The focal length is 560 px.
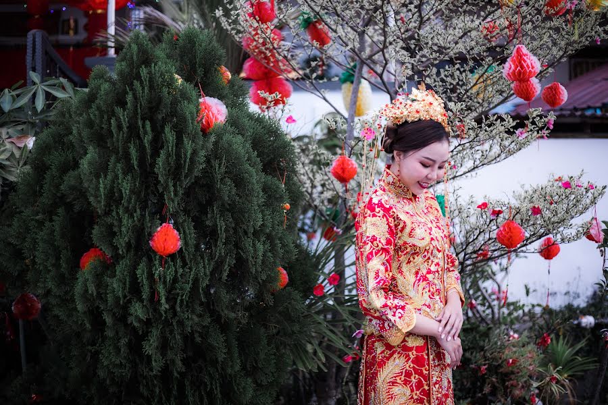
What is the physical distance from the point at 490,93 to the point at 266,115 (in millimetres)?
1347

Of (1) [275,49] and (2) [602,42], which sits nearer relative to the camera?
(1) [275,49]

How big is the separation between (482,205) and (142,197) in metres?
2.10

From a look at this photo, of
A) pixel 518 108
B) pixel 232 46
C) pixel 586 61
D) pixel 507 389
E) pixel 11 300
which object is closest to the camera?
pixel 11 300

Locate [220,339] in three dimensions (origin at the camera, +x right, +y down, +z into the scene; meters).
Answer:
(-0.33, 0.54, 2.20)

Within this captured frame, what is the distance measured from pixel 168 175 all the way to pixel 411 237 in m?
0.94

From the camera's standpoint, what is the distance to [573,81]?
648 cm

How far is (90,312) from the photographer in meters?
2.14

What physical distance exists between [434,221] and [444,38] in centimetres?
145

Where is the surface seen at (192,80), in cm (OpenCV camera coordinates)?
(-50, -54, 250)

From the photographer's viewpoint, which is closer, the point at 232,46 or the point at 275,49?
the point at 275,49

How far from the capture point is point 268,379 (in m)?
2.41

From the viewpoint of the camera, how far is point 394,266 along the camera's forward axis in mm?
2074

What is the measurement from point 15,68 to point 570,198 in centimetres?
566

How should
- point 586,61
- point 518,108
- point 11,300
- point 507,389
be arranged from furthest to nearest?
point 586,61
point 518,108
point 507,389
point 11,300

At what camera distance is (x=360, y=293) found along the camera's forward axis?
2.05 metres

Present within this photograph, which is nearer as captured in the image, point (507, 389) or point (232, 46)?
point (507, 389)

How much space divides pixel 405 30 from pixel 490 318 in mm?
2428

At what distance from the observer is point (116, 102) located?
2211mm

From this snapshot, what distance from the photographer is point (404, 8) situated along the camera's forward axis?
10.5 feet

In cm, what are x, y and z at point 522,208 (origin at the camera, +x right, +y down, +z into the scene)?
(131, 4, 337)

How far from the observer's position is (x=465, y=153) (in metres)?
3.42

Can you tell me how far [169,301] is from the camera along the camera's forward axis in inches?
83.2
